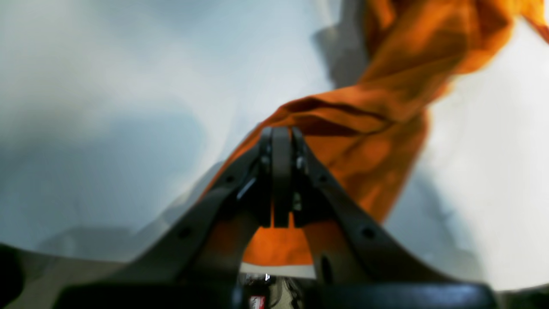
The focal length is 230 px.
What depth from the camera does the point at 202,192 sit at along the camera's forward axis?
14.3 centimetres

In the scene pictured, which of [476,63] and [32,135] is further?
[476,63]

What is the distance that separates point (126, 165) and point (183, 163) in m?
0.03

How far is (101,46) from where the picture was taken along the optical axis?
0.452 feet

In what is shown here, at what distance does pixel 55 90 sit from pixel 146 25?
0.210 feet

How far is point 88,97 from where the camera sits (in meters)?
0.14

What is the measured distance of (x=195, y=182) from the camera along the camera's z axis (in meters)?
0.14

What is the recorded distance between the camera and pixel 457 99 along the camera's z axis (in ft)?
0.63

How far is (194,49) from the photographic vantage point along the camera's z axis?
0.15 m

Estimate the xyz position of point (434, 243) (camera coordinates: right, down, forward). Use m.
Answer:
(0.122, 0.068, 0.182)

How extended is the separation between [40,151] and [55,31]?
0.07 m

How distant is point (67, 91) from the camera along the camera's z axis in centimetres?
13.2

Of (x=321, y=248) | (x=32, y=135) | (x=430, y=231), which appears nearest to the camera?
(x=321, y=248)

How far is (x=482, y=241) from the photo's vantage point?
7.47 inches

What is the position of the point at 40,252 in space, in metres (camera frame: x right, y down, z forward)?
(-0.132, 0.053, 0.126)

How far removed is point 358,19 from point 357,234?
0.17 metres

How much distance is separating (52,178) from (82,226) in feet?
0.10

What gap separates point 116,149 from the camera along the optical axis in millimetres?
136

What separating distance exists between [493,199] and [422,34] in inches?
5.84

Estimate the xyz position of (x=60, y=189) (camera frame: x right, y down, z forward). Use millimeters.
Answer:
(-123, 19, 129)

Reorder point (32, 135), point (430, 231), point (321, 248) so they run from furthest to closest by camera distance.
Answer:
point (430, 231), point (32, 135), point (321, 248)

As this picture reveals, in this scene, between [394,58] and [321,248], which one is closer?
[321,248]

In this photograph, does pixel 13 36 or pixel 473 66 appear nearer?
pixel 13 36
